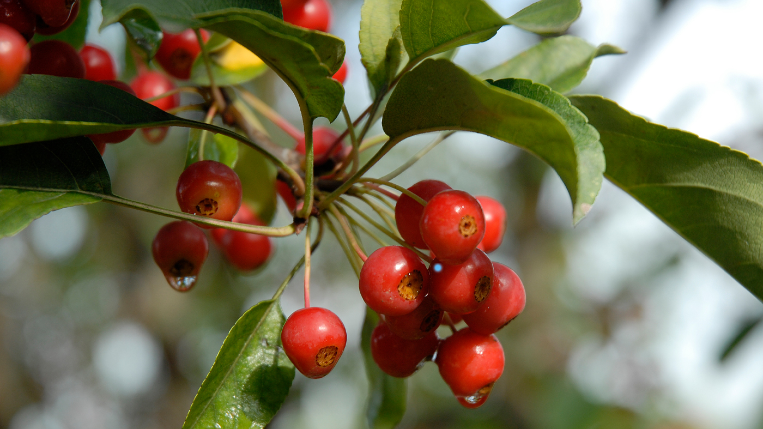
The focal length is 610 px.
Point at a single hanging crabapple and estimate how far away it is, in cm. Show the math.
Position in the image: (470, 365)
Edges: (466, 327), (474, 407)
Size in the image = √((474 - 466)² + (407 - 327)²) = 80 px
True size ≈ 1.2 cm
Depth = focal length · true size / size in the image = 610 · 1.2 / 80 = 9.2 cm
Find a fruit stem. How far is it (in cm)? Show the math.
Position in the image: (307, 266)
Edges: (307, 219), (307, 308)
Size in the image = 308 - 219 = 89 px
True size ≈ 1.3 cm
Depth = focal length · true size / size in the image = 610 · 1.3 / 89 = 8.9 cm
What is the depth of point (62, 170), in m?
0.080
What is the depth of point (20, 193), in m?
0.075
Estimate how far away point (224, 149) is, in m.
0.125
